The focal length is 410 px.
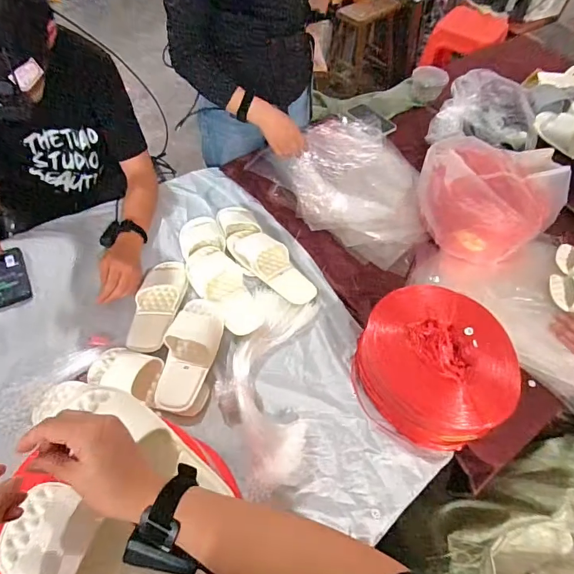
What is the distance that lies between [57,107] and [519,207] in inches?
43.67

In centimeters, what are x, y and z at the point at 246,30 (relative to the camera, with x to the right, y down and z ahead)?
(-9.7, -60.8, 97.7)

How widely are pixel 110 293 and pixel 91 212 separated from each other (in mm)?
312

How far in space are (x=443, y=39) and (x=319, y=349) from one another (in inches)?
79.94

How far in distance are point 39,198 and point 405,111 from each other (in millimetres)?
1150

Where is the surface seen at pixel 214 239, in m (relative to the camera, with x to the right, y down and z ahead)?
(-0.178, -0.116, 1.014)

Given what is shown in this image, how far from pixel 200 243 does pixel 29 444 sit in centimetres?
66.2

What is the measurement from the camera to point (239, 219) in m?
1.036

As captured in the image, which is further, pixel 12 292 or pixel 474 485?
pixel 12 292

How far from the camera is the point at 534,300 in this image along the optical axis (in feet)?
2.971

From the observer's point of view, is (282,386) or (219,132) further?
(219,132)

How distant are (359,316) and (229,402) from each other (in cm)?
33.2

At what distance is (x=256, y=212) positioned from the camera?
41.39 inches

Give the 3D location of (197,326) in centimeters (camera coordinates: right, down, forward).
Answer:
(-18.0, 8.0, 83.5)

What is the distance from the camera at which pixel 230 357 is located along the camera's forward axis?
0.832m

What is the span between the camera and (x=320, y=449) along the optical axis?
0.745 meters

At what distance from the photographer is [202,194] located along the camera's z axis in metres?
1.137

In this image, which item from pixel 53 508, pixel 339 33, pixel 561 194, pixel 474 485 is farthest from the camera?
pixel 339 33

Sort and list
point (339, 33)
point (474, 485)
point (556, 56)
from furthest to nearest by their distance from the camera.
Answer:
point (339, 33), point (556, 56), point (474, 485)

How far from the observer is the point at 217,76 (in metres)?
1.007

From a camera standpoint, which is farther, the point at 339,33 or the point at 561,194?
the point at 339,33

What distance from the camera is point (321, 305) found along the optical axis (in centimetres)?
91.8

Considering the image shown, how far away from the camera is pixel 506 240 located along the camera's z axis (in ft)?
3.071
